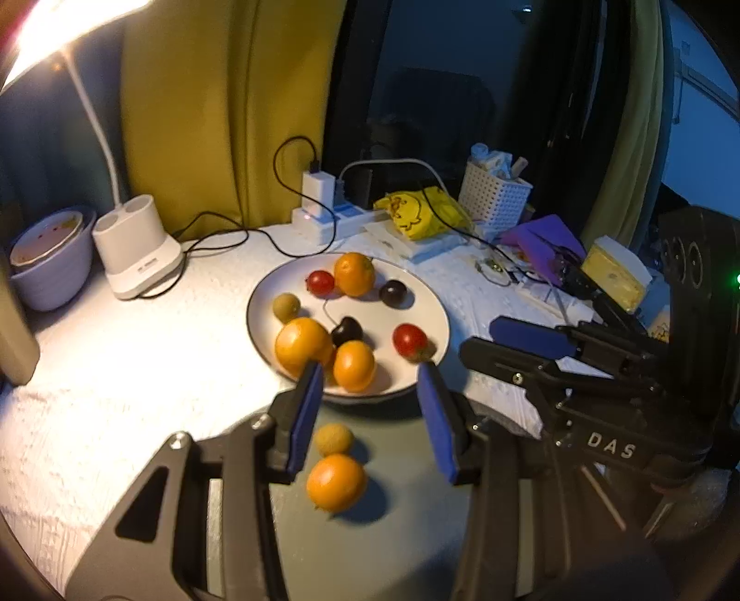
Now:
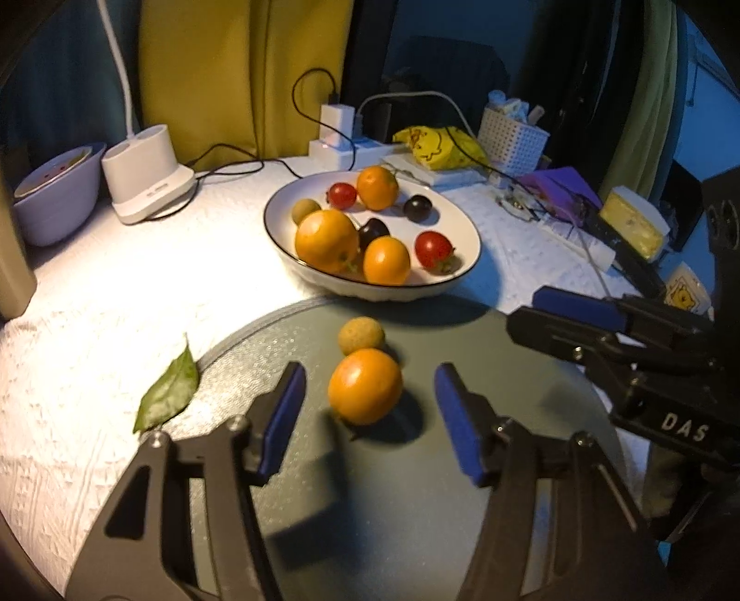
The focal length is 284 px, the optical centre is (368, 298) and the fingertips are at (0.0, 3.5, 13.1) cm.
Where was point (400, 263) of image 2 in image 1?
[366, 368]
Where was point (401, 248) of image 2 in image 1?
[367, 353]
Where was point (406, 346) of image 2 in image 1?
[374, 442]
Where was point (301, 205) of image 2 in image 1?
[281, 301]
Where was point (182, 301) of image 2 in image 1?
[179, 394]
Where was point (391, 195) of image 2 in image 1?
[367, 283]
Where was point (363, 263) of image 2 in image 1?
[333, 368]
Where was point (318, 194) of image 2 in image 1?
[298, 283]
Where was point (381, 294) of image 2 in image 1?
[350, 400]
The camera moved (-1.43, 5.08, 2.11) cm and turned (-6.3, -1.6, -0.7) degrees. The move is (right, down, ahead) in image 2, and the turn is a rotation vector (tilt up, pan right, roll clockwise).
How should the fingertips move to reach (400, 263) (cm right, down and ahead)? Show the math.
Same point in image 1: (366, 368)
Lens distortion: small
With the camera's turn undone = (366, 368) rotated by (6.3, 1.6, 0.7) degrees = (373, 336)
Parallax in y = 336 - 263 = 73 px
Pixels from centre = 336 - 298 = 38 px
Depth = (focal length * move down - pixels from centre * move ahead) / parallax = (284 * 5.08 - 38 * 2.11) / 73 = (1442.72 - 80.18) / 73 = 1362.54 / 73 = 18.7 cm
Right of the camera = (x - centre x) * depth / focal length = (400 - 368) * 18.7 / 284 = 2.1 cm
Down from the camera = (y - centre y) * depth / focal length = (263 - 298) * 18.7 / 284 = -2.3 cm
From the fingertips = (right, down, depth) - fingertips = (2.1, -2.3, 18.7) - (0.0, 3.5, 13.1) = (2.1, -5.8, 5.6) cm
Between the fingers? no
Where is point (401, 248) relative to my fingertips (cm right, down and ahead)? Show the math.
Same point in image 1: (367, 353)
Lens distortion: small
With the camera's turn undone = (367, 353) rotated by (6.3, 1.6, 0.7) degrees = (374, 321)
Parallax in y = 321 - 248 = 73 px
Pixels from centre = 321 - 298 = 23 px
Depth = (focal length * move down - pixels from centre * move ahead) / parallax = (284 * 5.08 - 23 * 2.11) / 73 = (1442.72 - 48.53) / 73 = 1394.19 / 73 = 19.1 cm
Right of the camera = (x - centre x) * depth / focal length = (401 - 368) * 19.1 / 284 = 2.2 cm
Down from the camera = (y - centre y) * depth / focal length = (248 - 298) * 19.1 / 284 = -3.4 cm
From the fingertips = (right, down, depth) - fingertips = (2.2, -3.4, 19.1) - (0.0, 3.5, 13.1) = (2.2, -6.9, 6.0) cm
Between the fingers? no
